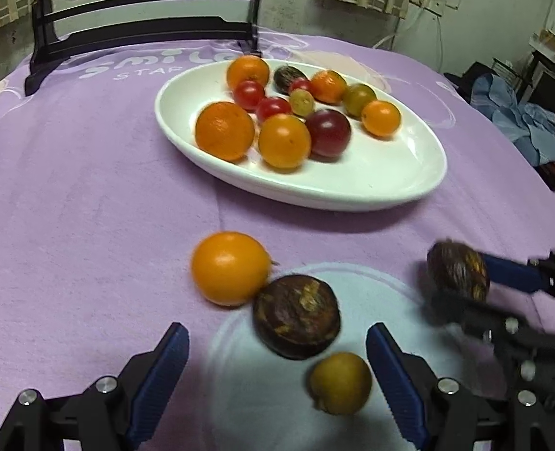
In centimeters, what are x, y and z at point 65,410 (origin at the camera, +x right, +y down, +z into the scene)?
(-6.3, 5.3, 5.8)

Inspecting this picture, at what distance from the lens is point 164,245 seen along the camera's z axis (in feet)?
0.510

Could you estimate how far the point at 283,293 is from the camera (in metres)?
0.129

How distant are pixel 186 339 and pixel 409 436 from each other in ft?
0.289

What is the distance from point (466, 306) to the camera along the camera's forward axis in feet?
0.392

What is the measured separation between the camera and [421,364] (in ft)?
0.263

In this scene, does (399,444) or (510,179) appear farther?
(510,179)

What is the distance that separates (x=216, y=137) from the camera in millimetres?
181

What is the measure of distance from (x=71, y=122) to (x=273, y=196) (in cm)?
21.8

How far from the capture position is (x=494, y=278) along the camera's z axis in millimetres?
145

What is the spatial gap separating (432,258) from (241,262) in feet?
0.339

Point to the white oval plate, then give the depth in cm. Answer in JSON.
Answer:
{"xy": [373, 179], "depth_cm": 22.1}

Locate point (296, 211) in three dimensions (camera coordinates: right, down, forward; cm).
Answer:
(1.2, -0.9, 19.0)

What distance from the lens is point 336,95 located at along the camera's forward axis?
0.294 meters

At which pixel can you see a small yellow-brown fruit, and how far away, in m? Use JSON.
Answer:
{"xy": [340, 381], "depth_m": 0.105}

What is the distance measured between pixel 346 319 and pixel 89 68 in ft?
1.481

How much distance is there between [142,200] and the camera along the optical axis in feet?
0.571

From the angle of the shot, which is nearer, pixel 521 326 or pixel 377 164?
pixel 521 326
